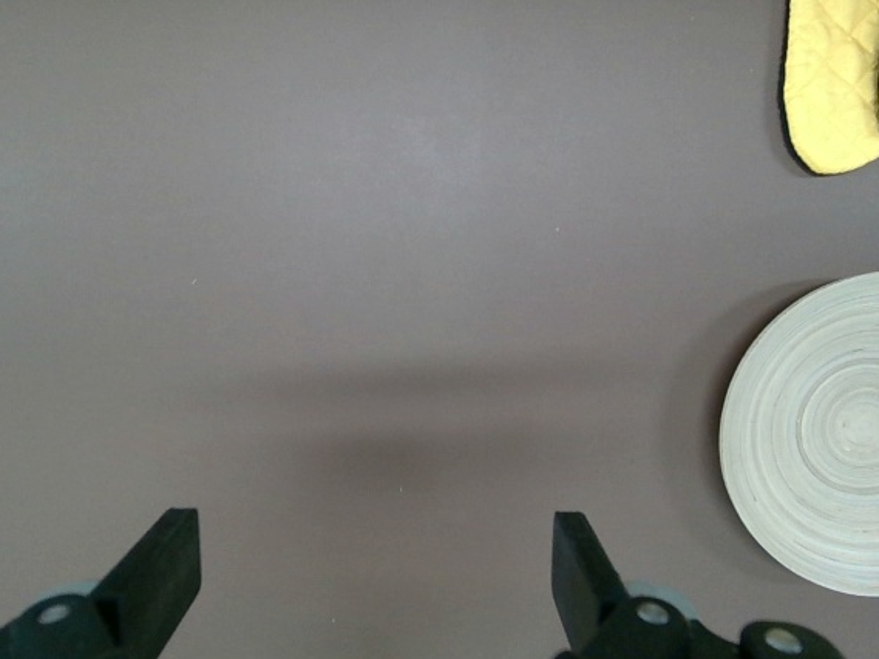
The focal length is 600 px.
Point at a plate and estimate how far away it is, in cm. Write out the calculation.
Pixel: (811, 445)
Edges: (813, 292), (813, 581)
Span in pixels = 581 - 292 = 289 px
Actual span ≈ 27.0 cm
Depth = focal length × actual span / span in pixels = 600 × 27.0 / 289 = 56.1 cm
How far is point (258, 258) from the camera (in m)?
0.557
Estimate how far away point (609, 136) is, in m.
0.543
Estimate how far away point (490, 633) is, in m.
0.585
